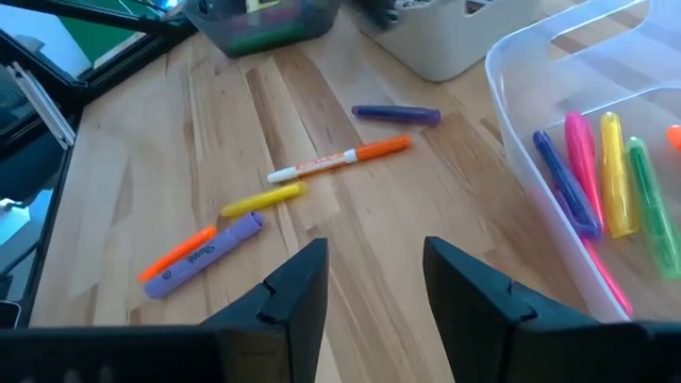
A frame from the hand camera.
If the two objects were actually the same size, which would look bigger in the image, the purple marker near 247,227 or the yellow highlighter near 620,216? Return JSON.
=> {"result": "the yellow highlighter"}
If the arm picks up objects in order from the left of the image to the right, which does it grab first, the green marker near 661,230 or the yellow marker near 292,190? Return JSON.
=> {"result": "the yellow marker"}
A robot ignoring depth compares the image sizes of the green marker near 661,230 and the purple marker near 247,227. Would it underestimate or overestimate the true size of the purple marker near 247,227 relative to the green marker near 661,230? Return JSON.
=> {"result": "underestimate"}
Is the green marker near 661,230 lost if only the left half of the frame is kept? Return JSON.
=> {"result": "yes"}
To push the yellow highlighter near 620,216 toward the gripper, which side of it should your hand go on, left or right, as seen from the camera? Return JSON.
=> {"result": "right"}
